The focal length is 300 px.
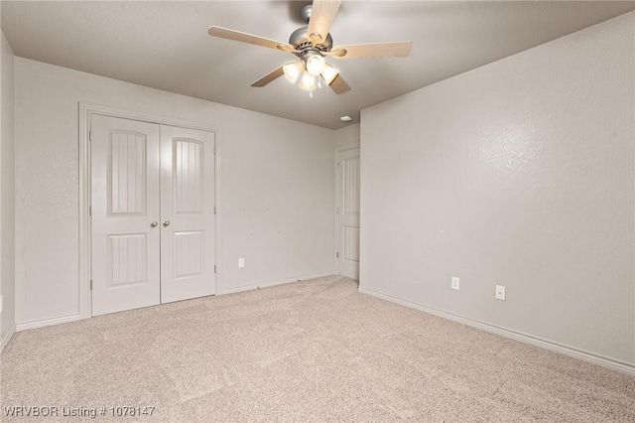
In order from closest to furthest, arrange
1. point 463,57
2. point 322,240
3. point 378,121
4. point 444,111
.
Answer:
1. point 463,57
2. point 444,111
3. point 378,121
4. point 322,240

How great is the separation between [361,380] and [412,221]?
1858 millimetres

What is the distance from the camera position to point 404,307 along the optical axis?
326 centimetres

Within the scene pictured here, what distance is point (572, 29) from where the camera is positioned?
212cm

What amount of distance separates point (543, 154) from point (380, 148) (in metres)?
1.65

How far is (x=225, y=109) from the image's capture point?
12.3 feet

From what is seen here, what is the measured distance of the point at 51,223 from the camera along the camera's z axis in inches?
106

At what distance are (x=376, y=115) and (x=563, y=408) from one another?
10.1 feet

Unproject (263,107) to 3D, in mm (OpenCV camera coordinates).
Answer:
(-694, -1330, 3820)

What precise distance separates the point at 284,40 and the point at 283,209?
2404 millimetres

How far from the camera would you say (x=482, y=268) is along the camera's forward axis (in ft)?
8.80

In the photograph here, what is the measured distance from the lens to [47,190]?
8.79ft

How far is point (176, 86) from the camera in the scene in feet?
10.4

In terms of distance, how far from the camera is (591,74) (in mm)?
2100

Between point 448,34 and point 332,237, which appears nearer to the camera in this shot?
point 448,34

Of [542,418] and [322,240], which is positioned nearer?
[542,418]

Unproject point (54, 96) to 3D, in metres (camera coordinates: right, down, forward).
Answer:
(-2.40, -1.04, 2.71)

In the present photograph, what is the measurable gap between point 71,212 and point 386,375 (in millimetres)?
3064

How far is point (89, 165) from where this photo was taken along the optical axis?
2883 mm

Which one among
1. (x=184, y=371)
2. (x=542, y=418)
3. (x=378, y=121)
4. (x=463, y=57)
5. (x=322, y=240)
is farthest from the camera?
(x=322, y=240)

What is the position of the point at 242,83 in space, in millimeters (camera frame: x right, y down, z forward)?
(-772, -1313, 3068)

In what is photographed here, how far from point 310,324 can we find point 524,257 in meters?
1.90

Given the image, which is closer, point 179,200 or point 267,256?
point 179,200
